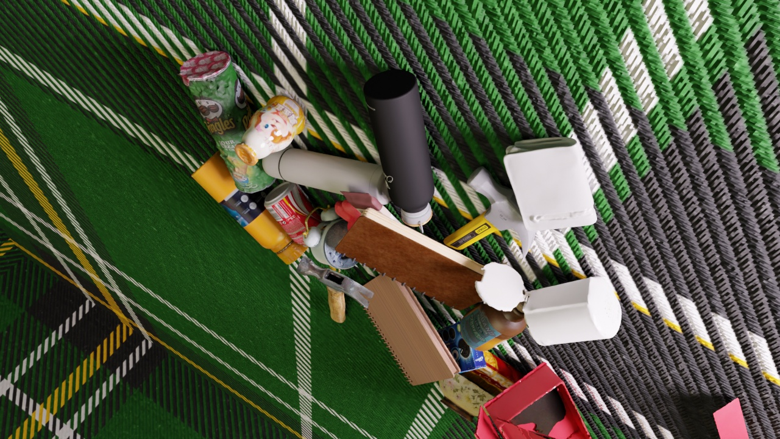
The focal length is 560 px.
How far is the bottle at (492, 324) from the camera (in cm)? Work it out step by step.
Opposite edges: (466, 342), (522, 312)
Real size across the line of sight ≈ 9.5 cm
Size in pixels = sqrt((522 - 466)^2 + (342 - 312)^2) = 64 px
Depth = focal length * real size / size in pixels = 560 * 9.5 / 64 = 83.1 cm
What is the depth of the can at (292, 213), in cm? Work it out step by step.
Opposite edges: (265, 197), (305, 244)
Real size across the line of sight ≈ 10.5 cm
Size in pixels = sqrt((305 - 265)^2 + (244 - 197)^2) = 62 px
Depth = focal length * real size / size in pixels = 560 * 10.5 / 62 = 94.8 cm
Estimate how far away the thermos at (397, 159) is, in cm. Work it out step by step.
Opposite edges: (385, 70), (421, 230)
Real size across the line of sight ≈ 20.5 cm
Size in pixels = sqrt((421 - 385)^2 + (230 - 70)^2) = 164 px
Depth = focal length * real size / size in pixels = 560 * 20.5 / 164 = 70.0 cm
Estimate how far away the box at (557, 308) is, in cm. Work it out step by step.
Opposite edges: (476, 291), (621, 311)
Real size across the line of sight ≈ 18.6 cm
Size in pixels = sqrt((621 - 476)^2 + (311 - 291)^2) = 146 px
Depth = focal length * real size / size in pixels = 560 * 18.6 / 146 = 71.3 cm
